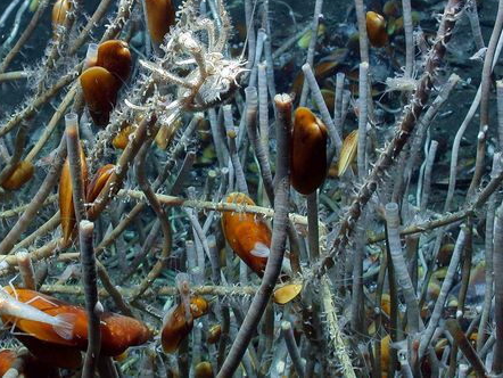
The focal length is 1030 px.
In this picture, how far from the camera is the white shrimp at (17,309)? ~50.9 centimeters
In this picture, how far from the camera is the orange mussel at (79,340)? ~50.9 centimeters
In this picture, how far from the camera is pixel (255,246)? ~60.3 centimeters
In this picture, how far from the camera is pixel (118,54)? ~57.3 centimeters
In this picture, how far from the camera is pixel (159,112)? ~50.4 centimeters
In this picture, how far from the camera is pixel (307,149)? ~49.3 centimeters
